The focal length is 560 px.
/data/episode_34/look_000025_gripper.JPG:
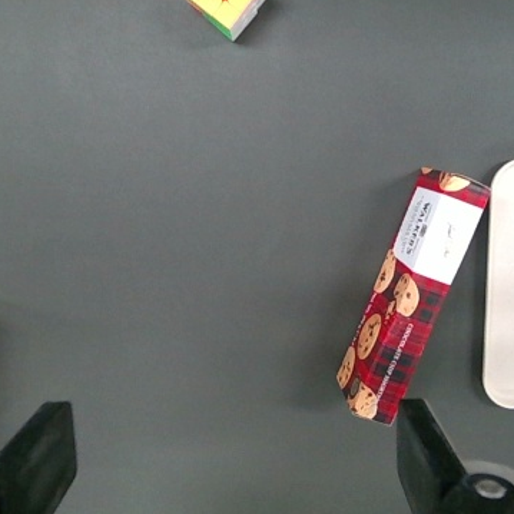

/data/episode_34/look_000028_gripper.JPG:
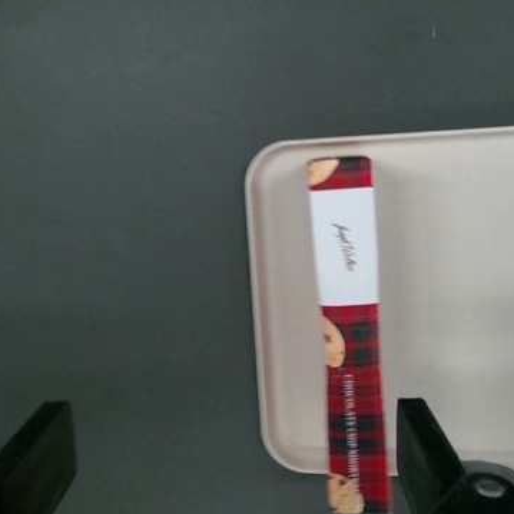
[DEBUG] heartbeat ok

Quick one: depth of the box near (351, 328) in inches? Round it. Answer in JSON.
{"answer_in": 13}

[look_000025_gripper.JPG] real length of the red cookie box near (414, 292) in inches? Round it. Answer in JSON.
{"answer_in": 9}

